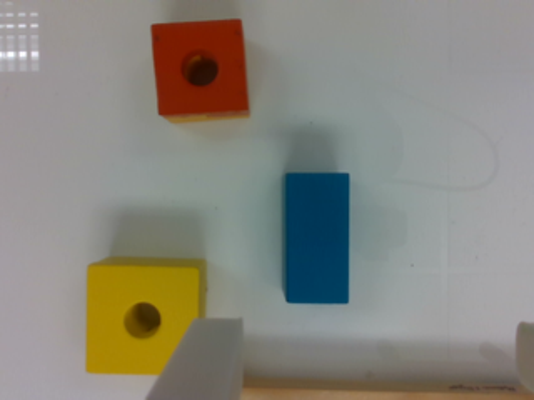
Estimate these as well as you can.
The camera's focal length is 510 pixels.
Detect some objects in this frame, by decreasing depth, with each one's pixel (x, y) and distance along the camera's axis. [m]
yellow block: [139, 310], 0.246 m
red cube: [201, 69], 0.243 m
blue rectangular block: [316, 204], 0.230 m

